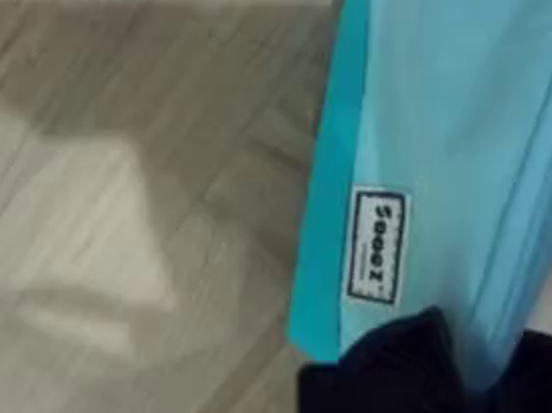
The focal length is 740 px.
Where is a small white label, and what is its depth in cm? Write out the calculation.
Location: (381, 207)
Opposite edges: (373, 299), (381, 190)
Apparent span = sqrt((381 - 373)^2 + (299 - 190)^2) = 109 px
Real span ≈ 3.0 cm
Distance from the camera = focal length * real span / apparent span = 740 * 3.0 / 109 = 20.4 cm
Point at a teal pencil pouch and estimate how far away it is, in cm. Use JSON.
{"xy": [502, 15], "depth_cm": 17.7}
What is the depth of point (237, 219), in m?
0.246
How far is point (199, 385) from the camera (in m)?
0.255
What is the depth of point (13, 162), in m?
0.227
